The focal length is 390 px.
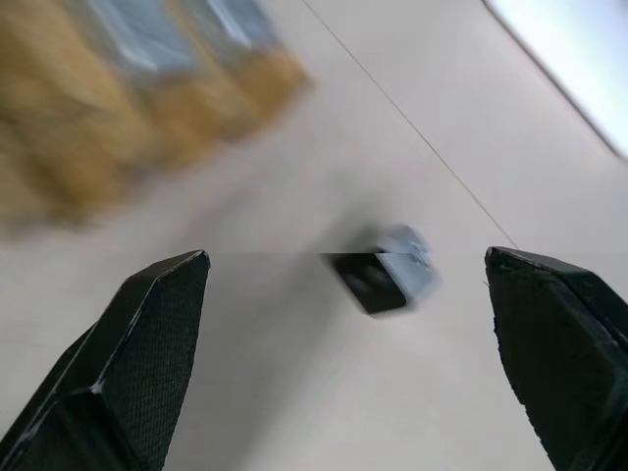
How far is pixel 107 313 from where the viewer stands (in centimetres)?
6.5

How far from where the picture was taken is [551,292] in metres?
0.070

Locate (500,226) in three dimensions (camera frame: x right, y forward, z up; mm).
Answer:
(144, 288, 6)

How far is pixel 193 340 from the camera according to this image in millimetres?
89

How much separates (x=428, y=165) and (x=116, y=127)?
0.672 ft

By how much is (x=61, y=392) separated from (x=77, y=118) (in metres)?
0.119

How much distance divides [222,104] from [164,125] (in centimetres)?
2.8

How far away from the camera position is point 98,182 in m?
0.139

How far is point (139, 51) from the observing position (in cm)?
15.3

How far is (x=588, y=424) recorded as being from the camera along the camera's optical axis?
60 mm

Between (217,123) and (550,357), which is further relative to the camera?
(217,123)

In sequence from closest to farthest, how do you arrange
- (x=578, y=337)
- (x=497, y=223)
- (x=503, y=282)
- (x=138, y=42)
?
(x=578, y=337) → (x=503, y=282) → (x=138, y=42) → (x=497, y=223)

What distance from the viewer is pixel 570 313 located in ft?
0.213

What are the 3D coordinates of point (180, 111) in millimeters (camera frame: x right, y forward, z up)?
(-52, 157, 50)

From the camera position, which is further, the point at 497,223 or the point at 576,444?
the point at 497,223

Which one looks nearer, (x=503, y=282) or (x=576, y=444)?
(x=576, y=444)

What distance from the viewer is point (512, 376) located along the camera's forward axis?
8.3cm

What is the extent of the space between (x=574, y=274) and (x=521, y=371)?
0.93 inches

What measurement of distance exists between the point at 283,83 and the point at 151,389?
0.158 m

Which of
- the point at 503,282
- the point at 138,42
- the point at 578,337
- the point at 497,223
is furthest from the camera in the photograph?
the point at 497,223

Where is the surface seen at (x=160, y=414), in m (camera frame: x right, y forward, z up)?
(-0.027, 0.069, -0.032)

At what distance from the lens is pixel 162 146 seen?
5.95 inches
